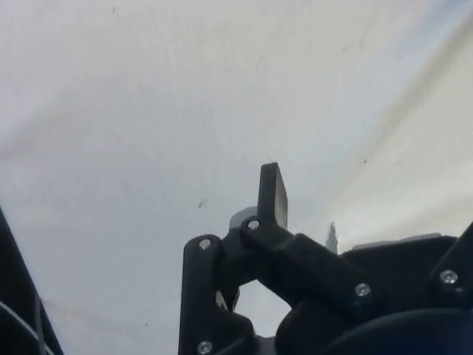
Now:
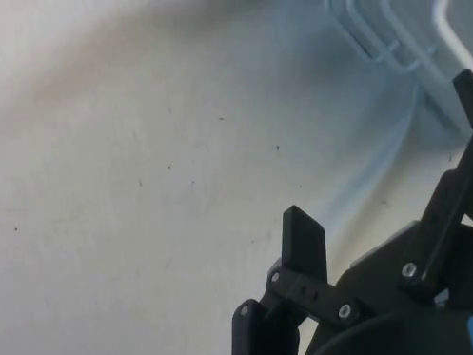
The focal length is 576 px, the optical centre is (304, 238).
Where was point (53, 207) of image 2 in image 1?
out of view
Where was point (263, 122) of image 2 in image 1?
out of view
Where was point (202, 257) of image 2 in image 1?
[292, 60]
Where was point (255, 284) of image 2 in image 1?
[342, 94]
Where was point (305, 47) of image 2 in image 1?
out of view
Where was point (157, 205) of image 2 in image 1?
out of view
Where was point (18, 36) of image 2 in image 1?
out of view
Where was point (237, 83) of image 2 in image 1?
out of view
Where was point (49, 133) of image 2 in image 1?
out of view
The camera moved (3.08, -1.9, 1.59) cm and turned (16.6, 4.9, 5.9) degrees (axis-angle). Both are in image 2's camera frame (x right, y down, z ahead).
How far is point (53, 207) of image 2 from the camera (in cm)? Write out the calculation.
Match in image 1: out of view, so can't triangulate
Estimated depth ≈ 52.4 cm
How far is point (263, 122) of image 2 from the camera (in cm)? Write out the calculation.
Match in image 1: out of view, so can't triangulate
Estimated depth ≈ 52.5 cm
